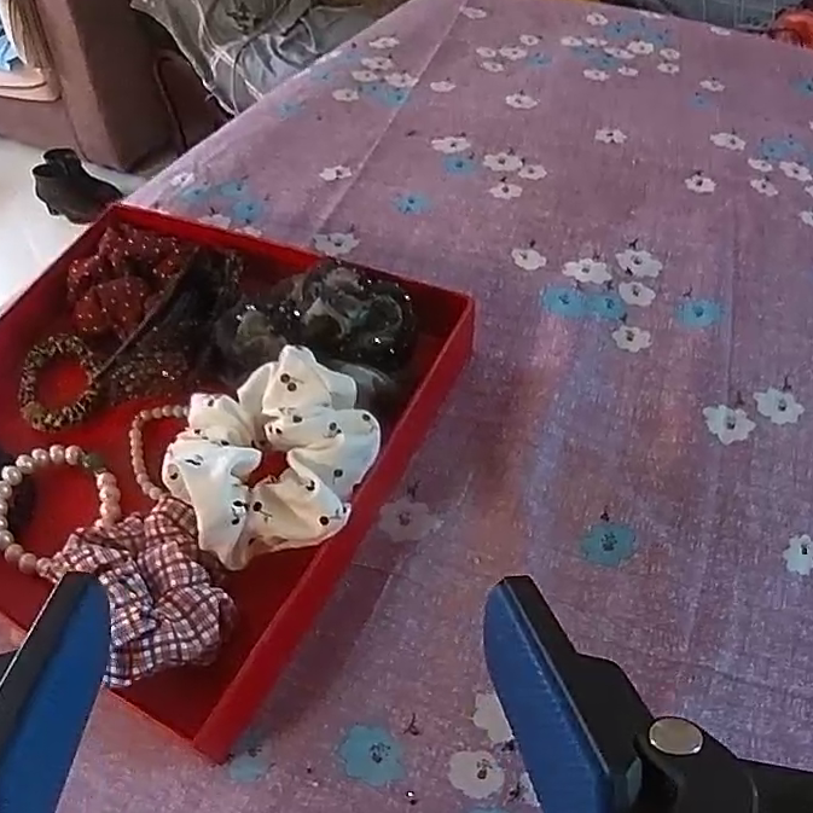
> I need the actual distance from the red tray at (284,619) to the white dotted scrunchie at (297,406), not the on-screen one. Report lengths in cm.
8.2
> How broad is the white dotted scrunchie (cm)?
7.4
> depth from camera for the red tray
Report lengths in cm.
26.3
